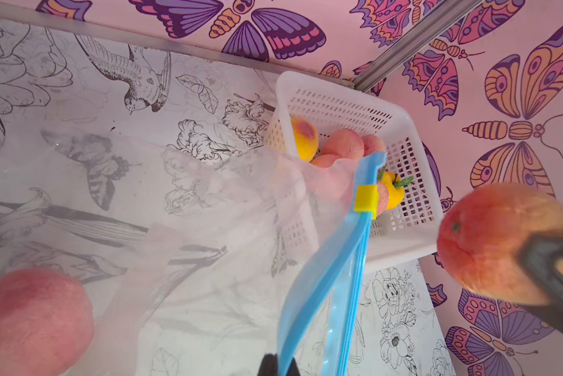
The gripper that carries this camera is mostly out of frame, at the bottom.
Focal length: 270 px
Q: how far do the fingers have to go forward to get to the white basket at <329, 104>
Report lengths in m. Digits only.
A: 0.377
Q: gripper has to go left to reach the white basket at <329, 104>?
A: No.
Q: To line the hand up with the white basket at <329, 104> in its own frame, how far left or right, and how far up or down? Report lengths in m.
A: 0.075 right, 0.042 up
